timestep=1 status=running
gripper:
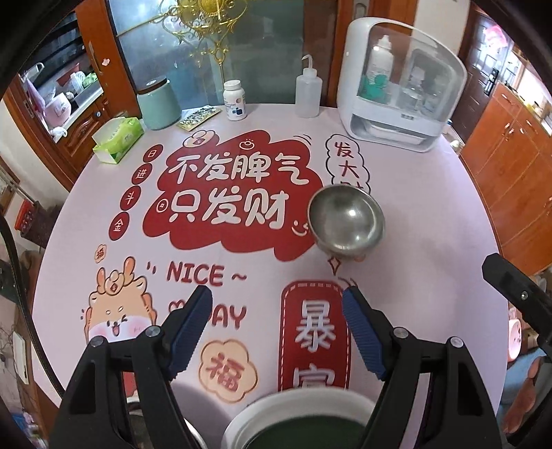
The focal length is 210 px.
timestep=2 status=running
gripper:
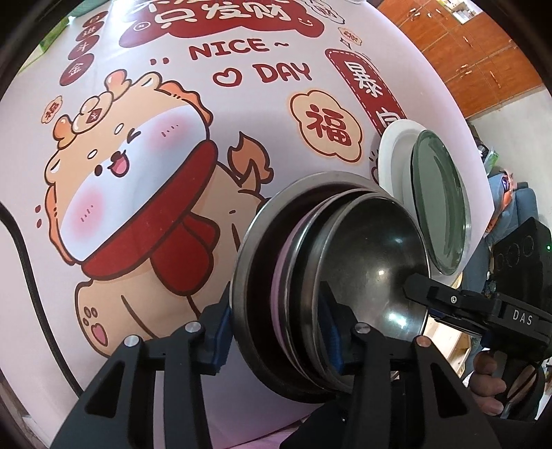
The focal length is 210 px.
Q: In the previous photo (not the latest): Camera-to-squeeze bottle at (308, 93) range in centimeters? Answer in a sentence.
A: I'd say 41.0 centimetres.
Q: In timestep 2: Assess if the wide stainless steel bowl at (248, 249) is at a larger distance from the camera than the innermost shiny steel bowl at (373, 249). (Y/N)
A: N
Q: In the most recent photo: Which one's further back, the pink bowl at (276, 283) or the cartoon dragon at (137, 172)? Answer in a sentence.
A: That's the cartoon dragon.
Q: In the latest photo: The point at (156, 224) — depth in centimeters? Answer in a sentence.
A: The depth is 13.7 centimetres.
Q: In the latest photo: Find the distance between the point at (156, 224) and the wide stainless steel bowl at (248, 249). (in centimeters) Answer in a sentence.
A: I'd say 8.1 centimetres.
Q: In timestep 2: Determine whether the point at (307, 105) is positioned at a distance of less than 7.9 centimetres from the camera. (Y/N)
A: N
